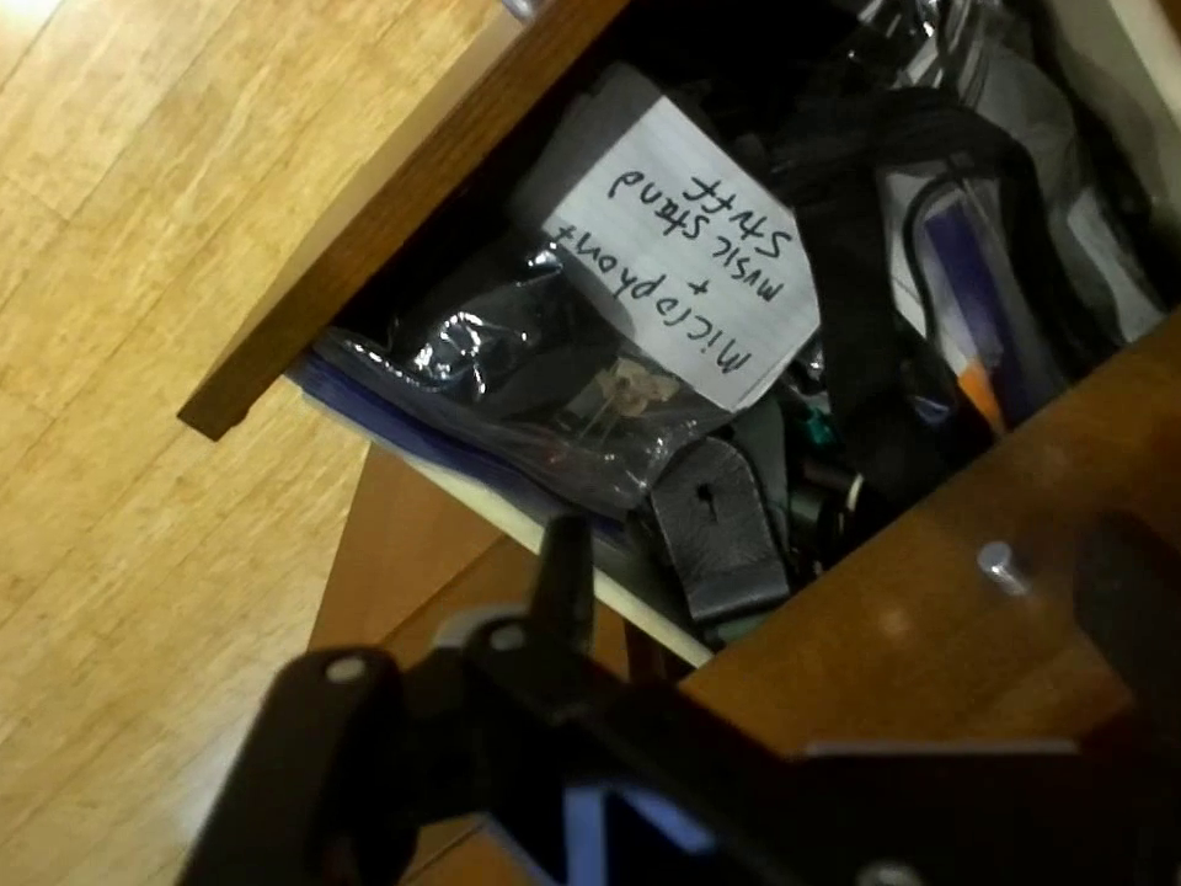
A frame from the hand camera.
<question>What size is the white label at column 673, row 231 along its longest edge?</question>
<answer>Approximately 5.2 inches</answer>
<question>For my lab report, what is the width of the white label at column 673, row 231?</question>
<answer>Approximately 2.9 inches</answer>
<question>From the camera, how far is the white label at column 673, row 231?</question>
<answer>Approximately 13.2 inches</answer>
